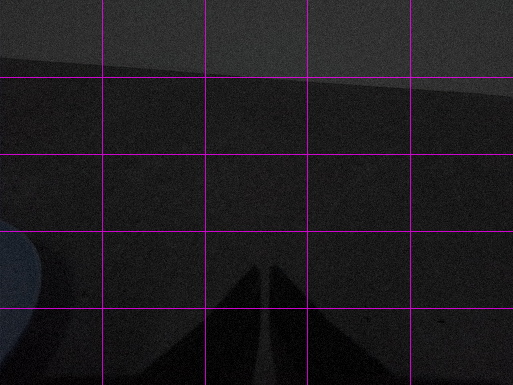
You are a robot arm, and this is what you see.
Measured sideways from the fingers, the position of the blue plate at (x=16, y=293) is 6.6 in left.
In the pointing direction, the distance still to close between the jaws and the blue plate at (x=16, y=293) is 3.9 in.
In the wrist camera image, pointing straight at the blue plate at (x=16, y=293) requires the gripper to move down.
